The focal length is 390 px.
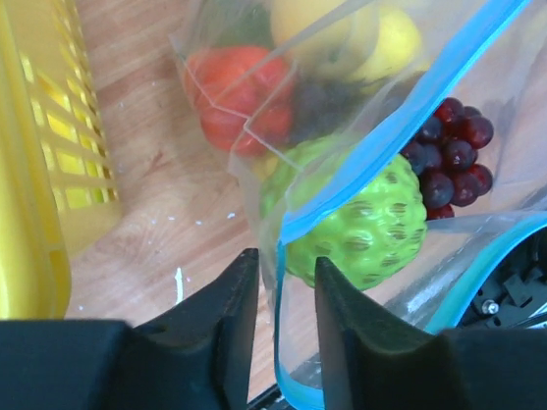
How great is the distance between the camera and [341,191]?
0.13 meters

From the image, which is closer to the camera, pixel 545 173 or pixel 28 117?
pixel 28 117

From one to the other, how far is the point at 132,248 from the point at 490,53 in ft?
1.20

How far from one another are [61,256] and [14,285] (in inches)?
0.67

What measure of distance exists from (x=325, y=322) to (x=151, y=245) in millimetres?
229

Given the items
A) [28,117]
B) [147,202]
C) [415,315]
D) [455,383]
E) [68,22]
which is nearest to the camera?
[455,383]

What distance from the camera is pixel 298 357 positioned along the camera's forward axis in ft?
1.05

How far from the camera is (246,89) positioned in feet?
0.82

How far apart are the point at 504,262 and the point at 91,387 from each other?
38.9 cm

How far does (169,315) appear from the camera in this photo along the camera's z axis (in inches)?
3.39

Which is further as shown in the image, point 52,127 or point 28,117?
point 52,127

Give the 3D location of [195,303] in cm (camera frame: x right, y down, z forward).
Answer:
(-1.9, 2.4, 9.3)

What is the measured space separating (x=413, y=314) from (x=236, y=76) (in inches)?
9.86

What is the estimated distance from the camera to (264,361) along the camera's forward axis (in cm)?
31.5

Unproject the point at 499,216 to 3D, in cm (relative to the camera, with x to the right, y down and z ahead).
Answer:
(21.3, 1.1, 35.2)

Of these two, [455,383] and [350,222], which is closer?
[455,383]

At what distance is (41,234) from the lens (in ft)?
0.26

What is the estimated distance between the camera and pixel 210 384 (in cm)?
6.2

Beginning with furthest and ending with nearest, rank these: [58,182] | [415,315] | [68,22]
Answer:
[415,315] → [68,22] → [58,182]

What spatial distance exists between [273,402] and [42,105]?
0.910 ft

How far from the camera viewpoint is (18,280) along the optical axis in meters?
0.07

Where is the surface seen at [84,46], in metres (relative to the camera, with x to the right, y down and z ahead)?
(-0.142, -0.119, 0.294)

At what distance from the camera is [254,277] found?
12.5 centimetres
